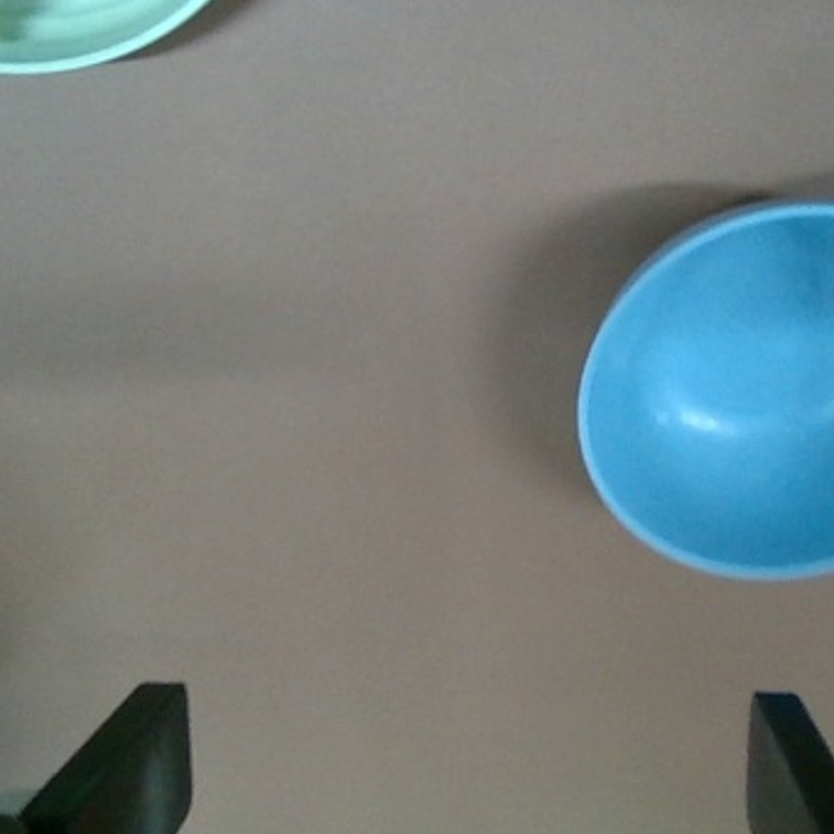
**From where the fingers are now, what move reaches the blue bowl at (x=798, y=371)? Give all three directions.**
right by 10.7 centimeters / up by 5.0 centimeters / forward by 18.6 centimeters

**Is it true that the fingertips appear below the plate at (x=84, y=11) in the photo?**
yes

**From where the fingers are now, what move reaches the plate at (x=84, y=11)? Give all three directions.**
left by 13.0 centimeters / up by 16.7 centimeters / forward by 14.7 centimeters

